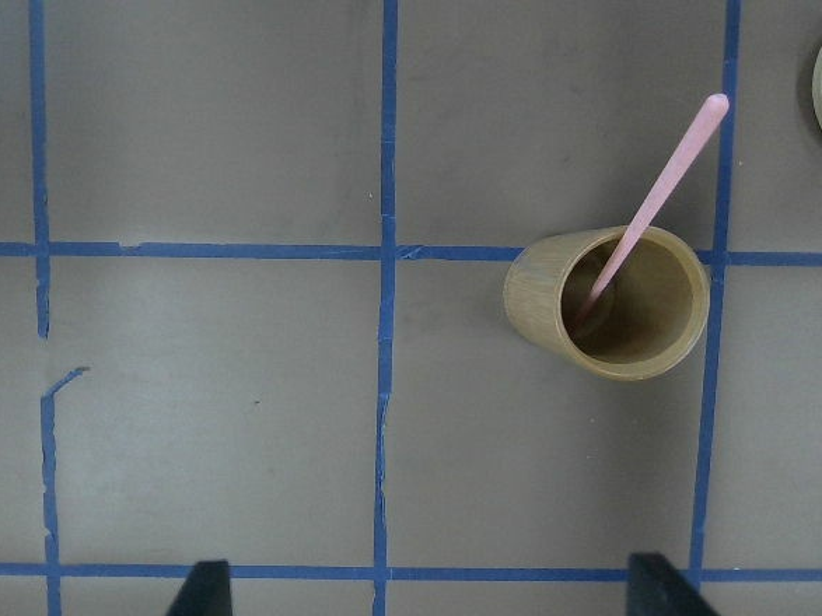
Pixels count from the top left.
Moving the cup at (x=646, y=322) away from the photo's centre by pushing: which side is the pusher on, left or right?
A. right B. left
B
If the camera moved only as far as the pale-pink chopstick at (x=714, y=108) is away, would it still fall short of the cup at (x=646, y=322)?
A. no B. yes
B
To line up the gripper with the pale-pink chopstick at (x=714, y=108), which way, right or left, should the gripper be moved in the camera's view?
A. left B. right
B
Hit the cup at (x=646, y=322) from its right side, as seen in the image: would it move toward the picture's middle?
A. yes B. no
A
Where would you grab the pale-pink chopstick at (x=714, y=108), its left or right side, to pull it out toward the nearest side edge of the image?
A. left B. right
B
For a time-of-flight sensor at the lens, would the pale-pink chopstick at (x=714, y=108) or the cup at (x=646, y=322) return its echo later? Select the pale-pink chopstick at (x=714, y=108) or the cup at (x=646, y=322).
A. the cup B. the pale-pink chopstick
A
